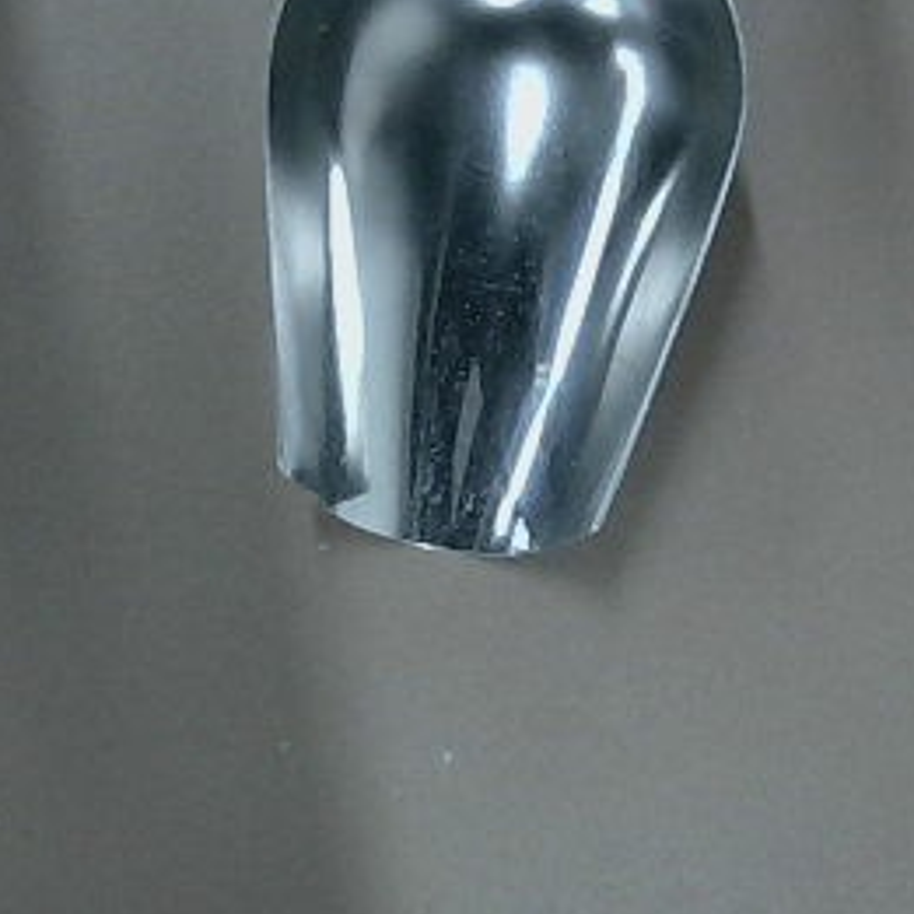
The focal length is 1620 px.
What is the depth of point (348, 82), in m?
0.327
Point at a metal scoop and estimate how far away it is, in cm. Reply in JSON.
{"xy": [502, 274], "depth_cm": 33.3}
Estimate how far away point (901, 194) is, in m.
0.360
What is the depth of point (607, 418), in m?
0.335
